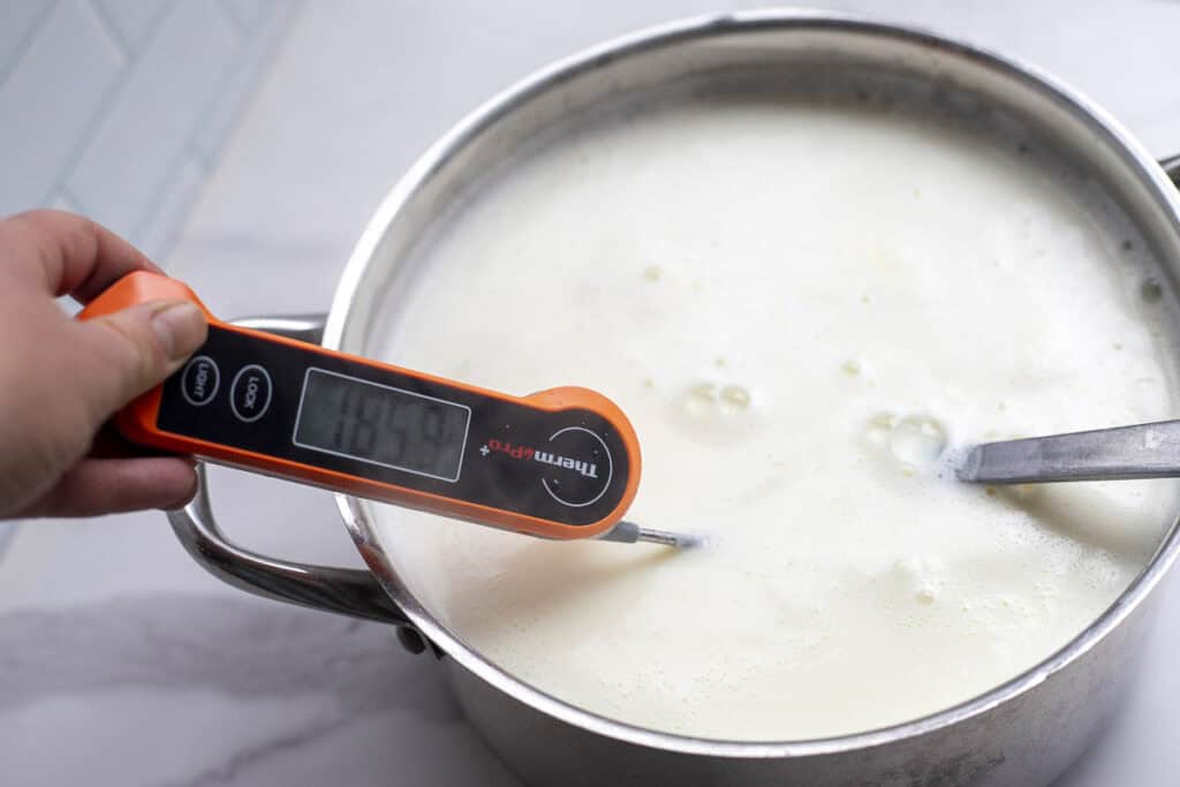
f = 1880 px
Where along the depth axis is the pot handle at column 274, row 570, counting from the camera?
54.0 cm
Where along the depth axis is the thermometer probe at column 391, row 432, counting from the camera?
49.7 cm
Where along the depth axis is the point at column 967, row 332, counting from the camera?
61.3 cm
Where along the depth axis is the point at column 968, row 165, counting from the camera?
66.3 cm
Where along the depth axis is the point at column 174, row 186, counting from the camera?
74.9 cm
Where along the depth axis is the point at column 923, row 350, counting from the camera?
61.0 cm
